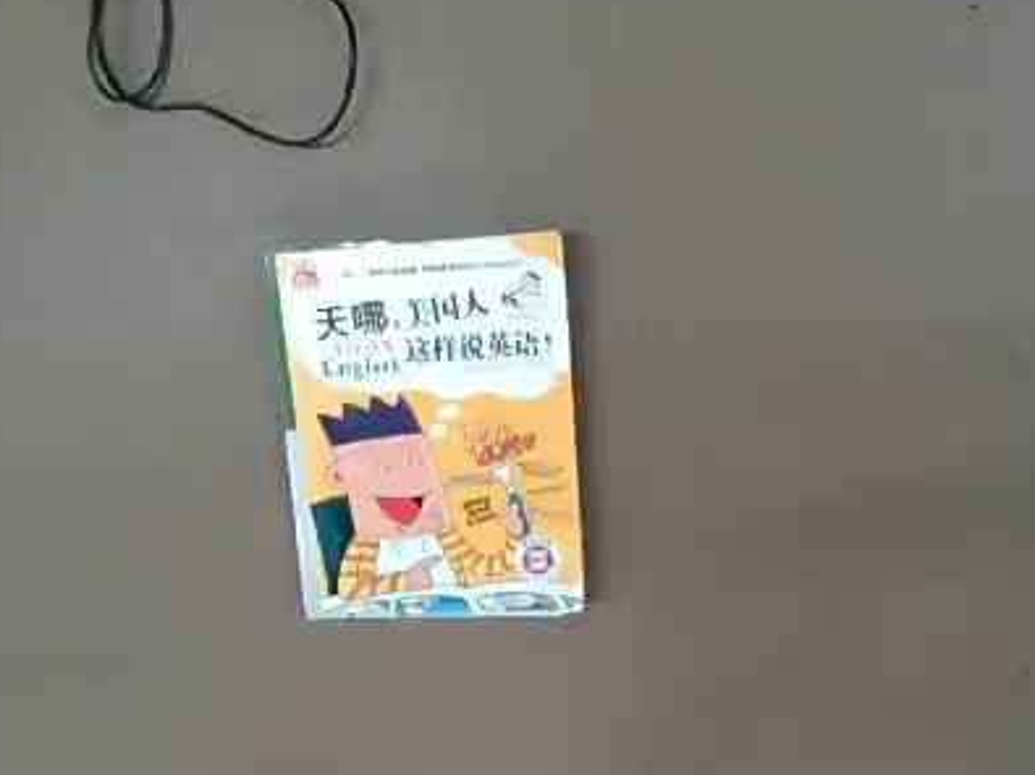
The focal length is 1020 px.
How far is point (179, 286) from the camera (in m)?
0.65
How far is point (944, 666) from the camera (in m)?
0.67
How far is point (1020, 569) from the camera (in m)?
0.65
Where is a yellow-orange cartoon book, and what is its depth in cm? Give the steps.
Pixel: (428, 349)
Opposite edges: (415, 243), (439, 617)
Size in pixels = sqrt((439 - 415)^2 + (617 - 243)^2) = 375 px
True size ≈ 23.5 cm
Depth = focal length * true size / size in pixels = 1020 * 23.5 / 375 = 63.9 cm
